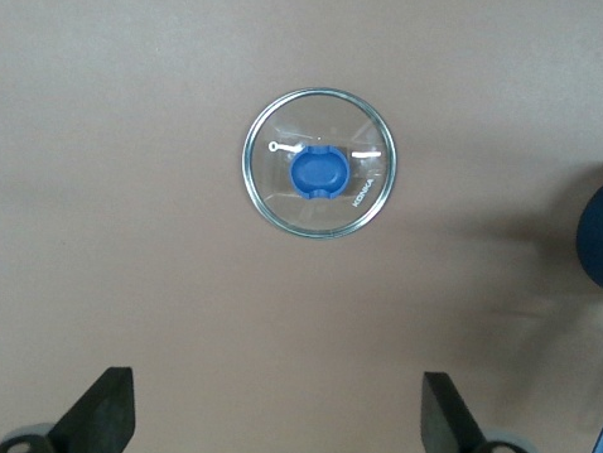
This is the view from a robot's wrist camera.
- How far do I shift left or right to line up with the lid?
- right 1.9 cm
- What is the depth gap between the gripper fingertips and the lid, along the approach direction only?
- 34.8 cm
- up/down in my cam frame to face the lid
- up
